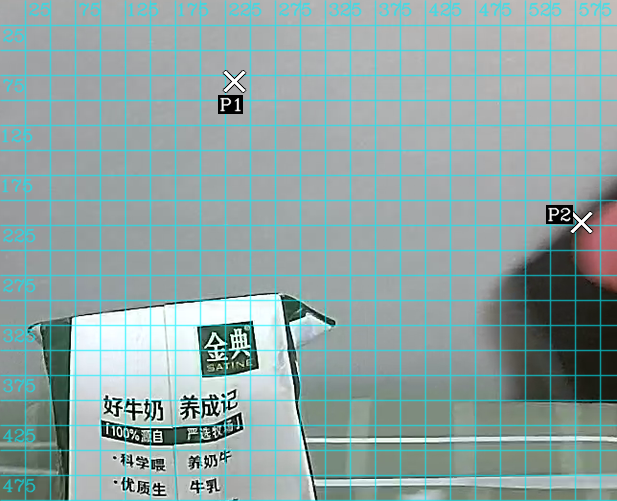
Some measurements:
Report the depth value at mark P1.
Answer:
about 218 millimeters
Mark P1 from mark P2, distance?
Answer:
about 148 millimeters
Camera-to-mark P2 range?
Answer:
about 231 millimeters
